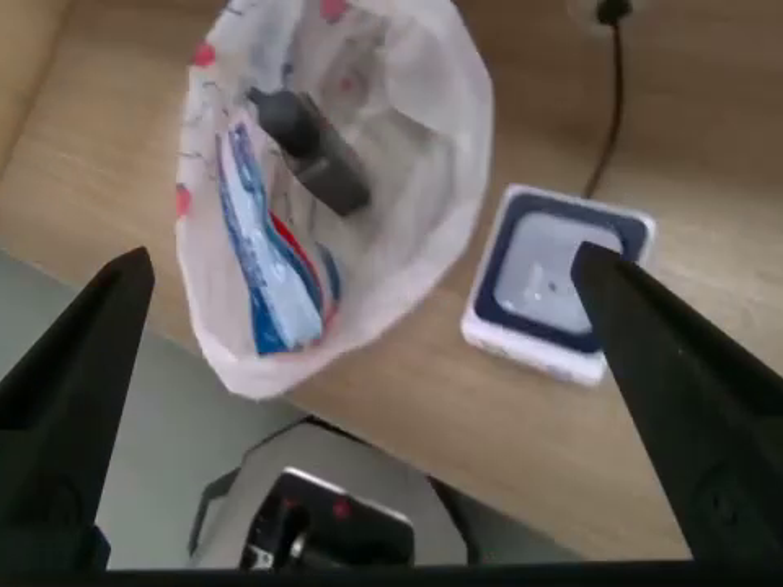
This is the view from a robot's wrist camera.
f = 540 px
The dark pump bottle at (325,163) width? (in centimetres) Just the number.
Answer: 4.2
